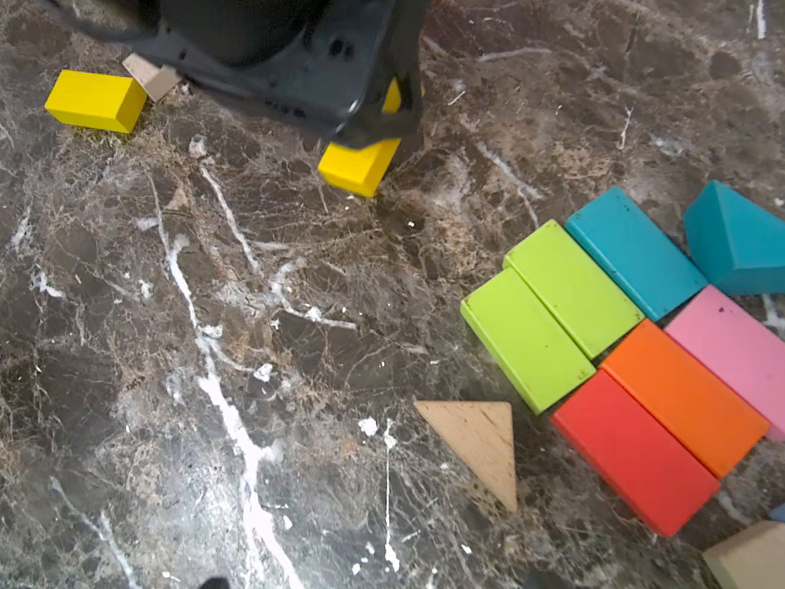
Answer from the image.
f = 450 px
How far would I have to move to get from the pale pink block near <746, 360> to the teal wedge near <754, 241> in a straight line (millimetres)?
About 46 mm.
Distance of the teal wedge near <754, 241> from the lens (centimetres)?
I'd estimate 18.4 cm.
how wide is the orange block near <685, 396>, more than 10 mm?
yes
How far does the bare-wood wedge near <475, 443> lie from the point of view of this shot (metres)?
Approximately 0.183 m.
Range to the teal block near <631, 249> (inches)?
Roughly 8.2 in from the viewpoint.
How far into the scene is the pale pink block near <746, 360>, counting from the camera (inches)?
Close to 7.4 in.
